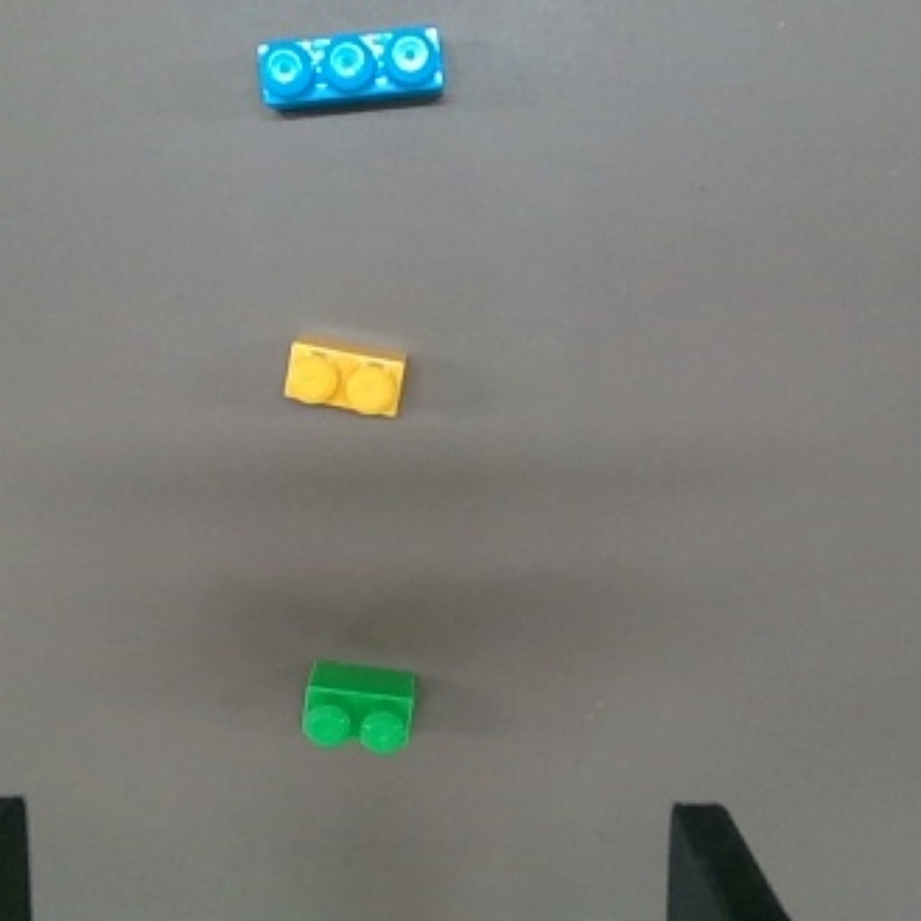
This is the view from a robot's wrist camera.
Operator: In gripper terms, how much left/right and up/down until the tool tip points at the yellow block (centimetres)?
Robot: Correction is 4.0 centimeters to the left and 4.7 centimeters up.
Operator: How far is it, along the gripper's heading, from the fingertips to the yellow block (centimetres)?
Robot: Approx. 43.3 centimeters.
